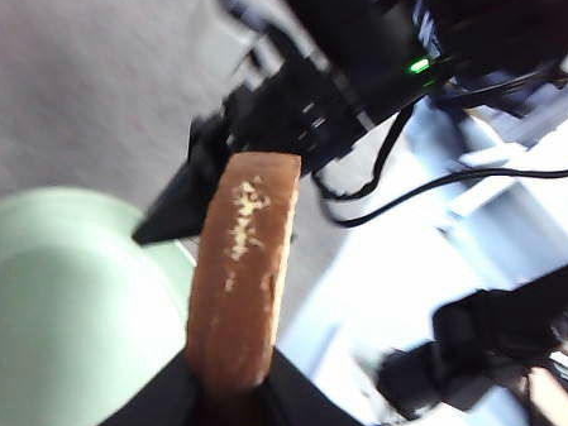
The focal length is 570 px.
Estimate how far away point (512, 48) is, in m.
0.273
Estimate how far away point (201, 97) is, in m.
0.648
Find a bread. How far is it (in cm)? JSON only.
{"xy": [237, 290], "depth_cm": 10.0}
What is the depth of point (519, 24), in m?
0.264
